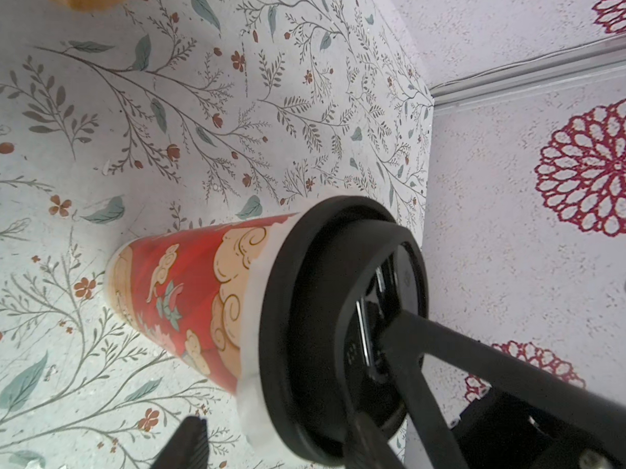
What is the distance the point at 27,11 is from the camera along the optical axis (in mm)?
181

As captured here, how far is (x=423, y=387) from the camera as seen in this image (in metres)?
0.11

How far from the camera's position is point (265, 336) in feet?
0.33

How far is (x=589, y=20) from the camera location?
575 millimetres

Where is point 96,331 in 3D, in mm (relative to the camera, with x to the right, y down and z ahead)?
(-140, 58, 209)

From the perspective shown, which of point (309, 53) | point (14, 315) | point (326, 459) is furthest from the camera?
point (309, 53)

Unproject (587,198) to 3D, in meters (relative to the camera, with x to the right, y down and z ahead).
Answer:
(0.445, -0.055, 0.604)

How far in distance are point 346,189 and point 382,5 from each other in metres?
0.28

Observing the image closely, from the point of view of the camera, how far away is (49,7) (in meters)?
0.19

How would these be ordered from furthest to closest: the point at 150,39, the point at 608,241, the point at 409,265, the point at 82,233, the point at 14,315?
the point at 608,241, the point at 150,39, the point at 82,233, the point at 14,315, the point at 409,265

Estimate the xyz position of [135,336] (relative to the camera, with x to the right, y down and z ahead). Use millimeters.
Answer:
(-124, 67, 229)

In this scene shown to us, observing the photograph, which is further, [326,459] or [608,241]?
[608,241]

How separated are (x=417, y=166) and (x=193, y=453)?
58.7 cm

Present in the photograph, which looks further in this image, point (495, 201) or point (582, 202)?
point (495, 201)

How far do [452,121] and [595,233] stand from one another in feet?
1.06

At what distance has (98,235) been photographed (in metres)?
0.21

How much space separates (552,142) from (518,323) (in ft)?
1.00

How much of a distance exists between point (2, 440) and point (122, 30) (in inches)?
9.59

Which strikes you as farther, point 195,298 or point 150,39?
point 150,39

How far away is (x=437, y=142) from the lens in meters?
0.77

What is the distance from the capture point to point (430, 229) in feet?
2.44

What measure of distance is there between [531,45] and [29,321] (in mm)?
786

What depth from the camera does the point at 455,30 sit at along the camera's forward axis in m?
0.61
